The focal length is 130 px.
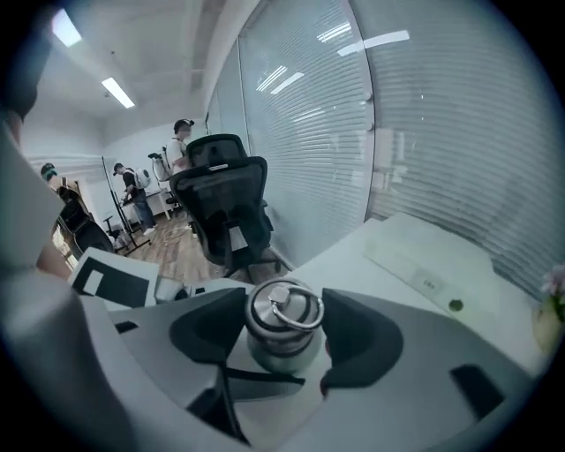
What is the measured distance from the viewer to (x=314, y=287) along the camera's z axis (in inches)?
9.18

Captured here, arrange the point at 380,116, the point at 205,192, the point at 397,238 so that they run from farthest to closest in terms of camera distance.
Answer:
the point at 205,192 → the point at 380,116 → the point at 397,238

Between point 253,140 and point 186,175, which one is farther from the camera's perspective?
point 253,140

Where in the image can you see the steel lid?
(282,311)

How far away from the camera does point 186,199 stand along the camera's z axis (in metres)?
0.560

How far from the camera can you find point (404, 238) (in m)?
0.216

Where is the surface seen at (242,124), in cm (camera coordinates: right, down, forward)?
(-38.3, -94.8, 105.5)

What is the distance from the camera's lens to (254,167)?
2.081 feet

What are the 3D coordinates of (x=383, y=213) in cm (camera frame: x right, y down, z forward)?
(35.9, -4.0, 41.0)

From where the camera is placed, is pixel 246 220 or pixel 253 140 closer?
pixel 246 220

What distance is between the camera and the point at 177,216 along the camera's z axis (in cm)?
287.7

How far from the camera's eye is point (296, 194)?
2.625 ft

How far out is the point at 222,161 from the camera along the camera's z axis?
1.764ft

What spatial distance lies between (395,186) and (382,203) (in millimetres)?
76

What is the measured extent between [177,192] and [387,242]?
783 mm

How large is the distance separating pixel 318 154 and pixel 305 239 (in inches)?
21.09

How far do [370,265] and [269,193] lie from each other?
3.093 ft

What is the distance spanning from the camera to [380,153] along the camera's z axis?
1.140 feet
